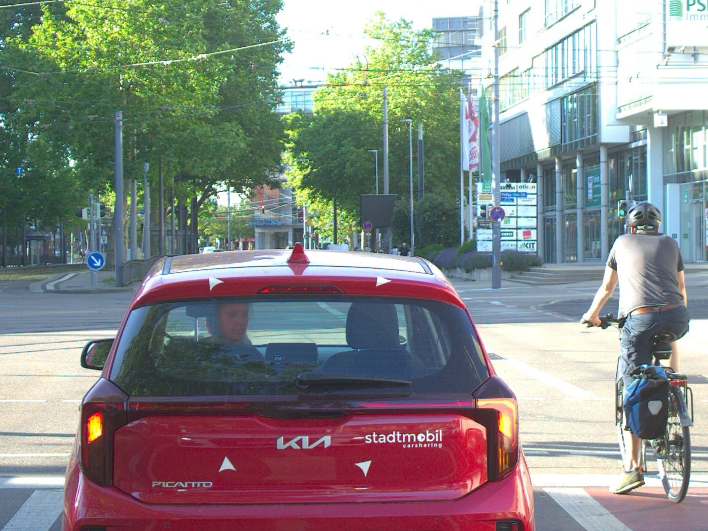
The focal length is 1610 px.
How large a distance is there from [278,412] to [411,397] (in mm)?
431

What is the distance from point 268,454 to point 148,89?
60529 mm

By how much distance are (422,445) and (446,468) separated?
0.11 meters

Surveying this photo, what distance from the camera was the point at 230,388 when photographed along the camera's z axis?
207 inches

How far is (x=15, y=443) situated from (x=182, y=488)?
7369 millimetres

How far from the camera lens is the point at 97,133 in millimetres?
62784

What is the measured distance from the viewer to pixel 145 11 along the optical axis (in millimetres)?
62348

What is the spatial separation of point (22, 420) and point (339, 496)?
9.06 meters

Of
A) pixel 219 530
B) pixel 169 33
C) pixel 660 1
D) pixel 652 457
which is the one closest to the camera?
pixel 219 530

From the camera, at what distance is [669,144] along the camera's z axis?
75097 millimetres

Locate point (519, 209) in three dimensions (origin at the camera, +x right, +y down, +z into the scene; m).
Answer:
(6.17, -2.07, 59.69)

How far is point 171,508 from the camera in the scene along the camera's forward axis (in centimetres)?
514

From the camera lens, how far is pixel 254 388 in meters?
5.13

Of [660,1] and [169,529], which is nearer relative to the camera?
[169,529]

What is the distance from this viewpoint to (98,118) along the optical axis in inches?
2476

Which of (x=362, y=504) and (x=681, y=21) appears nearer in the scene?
(x=362, y=504)

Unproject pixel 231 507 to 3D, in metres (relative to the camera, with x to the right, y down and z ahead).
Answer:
(-0.39, 0.76, 5.13)

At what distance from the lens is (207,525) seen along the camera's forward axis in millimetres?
5071

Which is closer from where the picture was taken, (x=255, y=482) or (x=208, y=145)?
(x=255, y=482)

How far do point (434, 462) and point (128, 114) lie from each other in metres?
60.6

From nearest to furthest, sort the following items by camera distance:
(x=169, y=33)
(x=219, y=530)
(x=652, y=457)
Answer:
1. (x=219, y=530)
2. (x=652, y=457)
3. (x=169, y=33)

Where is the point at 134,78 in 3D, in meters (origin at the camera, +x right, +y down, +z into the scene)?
(-8.76, -7.44, 64.36)

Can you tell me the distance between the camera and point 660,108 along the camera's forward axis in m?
70.5
